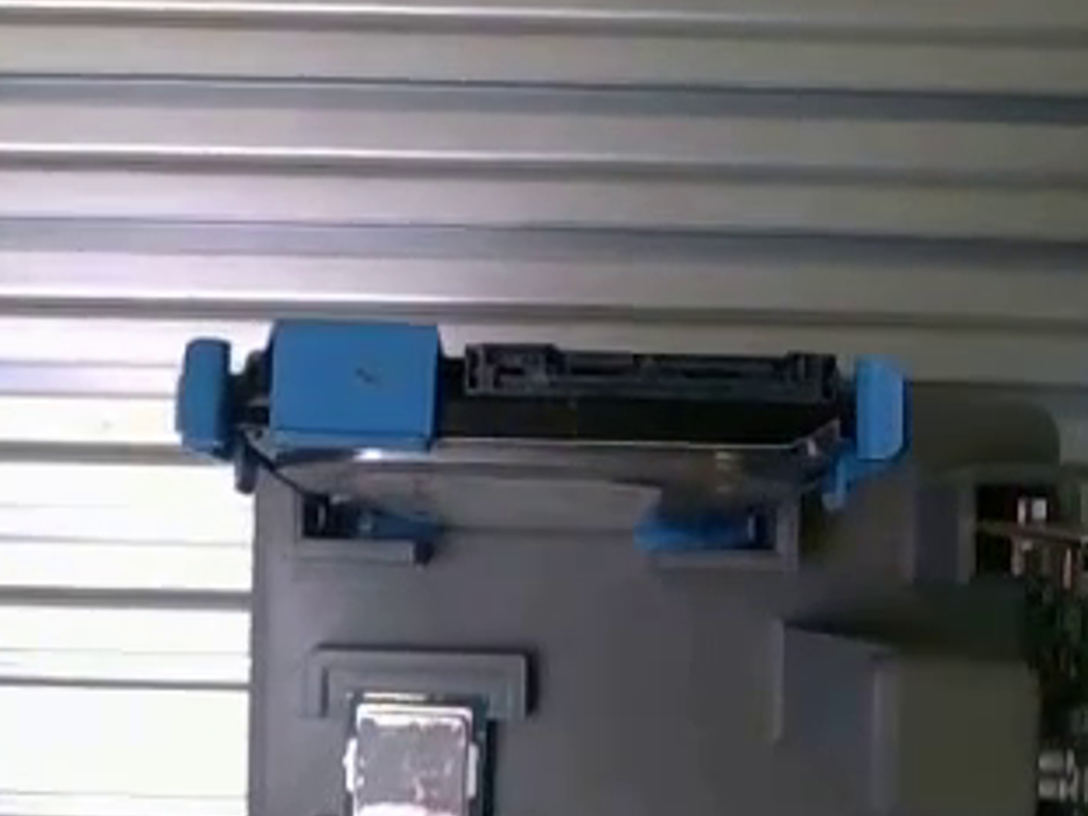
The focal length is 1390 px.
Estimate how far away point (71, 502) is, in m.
0.38
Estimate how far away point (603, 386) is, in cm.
22.5
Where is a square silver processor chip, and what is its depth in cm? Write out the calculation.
Location: (418, 754)
Opposite edges: (344, 765), (477, 765)
Size in the image = 477 - 344 = 133 px
Actual size ≈ 3.5 cm
Distance from the camera = focal length × actual size / size in the image = 1390 × 3.5 / 133 = 36.6 cm
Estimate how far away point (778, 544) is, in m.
0.34
